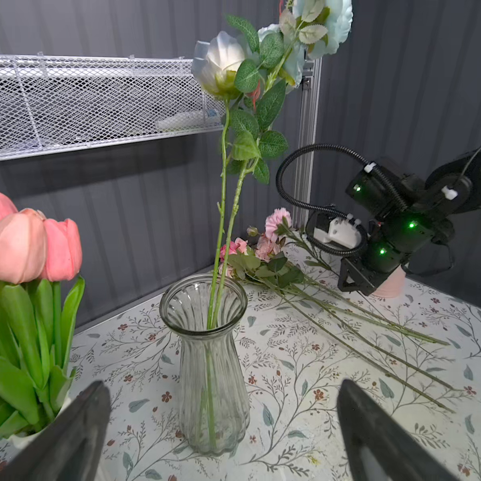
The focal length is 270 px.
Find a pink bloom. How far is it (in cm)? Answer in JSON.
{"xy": [275, 219], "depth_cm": 69.0}
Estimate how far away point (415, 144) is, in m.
0.63
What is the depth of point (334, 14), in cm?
29.3
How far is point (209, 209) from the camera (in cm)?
71.1
